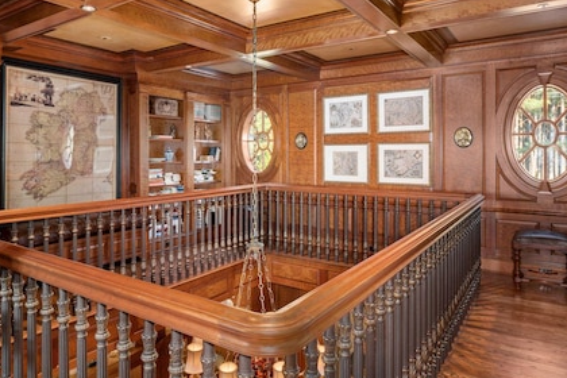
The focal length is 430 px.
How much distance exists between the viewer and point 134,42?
5.34 meters

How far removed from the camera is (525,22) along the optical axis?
16.0 feet

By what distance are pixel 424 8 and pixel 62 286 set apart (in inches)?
154

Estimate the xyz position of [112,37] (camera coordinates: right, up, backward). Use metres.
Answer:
(-2.13, 1.89, -5.03)

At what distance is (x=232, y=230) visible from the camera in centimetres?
525

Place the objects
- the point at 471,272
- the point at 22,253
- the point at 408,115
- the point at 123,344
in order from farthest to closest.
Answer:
the point at 408,115 → the point at 471,272 → the point at 22,253 → the point at 123,344

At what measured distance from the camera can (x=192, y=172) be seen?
720cm

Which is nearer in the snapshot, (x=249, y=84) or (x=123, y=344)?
(x=123, y=344)

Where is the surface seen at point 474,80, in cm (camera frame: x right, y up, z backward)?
(254, 147, -591)

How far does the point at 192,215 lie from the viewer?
182 inches

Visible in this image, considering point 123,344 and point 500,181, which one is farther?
point 500,181

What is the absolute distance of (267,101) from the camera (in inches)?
303

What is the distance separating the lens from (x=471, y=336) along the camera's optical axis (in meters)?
3.57

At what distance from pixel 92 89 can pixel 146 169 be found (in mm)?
1396

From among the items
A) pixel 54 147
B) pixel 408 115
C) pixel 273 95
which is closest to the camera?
pixel 54 147

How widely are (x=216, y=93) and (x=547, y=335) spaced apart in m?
5.99

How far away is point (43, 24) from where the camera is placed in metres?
3.80

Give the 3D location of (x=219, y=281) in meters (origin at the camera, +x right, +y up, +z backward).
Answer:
(-0.76, -1.07, -5.07)

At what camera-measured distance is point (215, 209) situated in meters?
4.92

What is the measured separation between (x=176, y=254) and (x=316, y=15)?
2.95 meters

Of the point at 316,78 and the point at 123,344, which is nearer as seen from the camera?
the point at 123,344

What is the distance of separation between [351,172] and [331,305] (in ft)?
19.0

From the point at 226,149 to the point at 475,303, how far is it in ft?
16.4
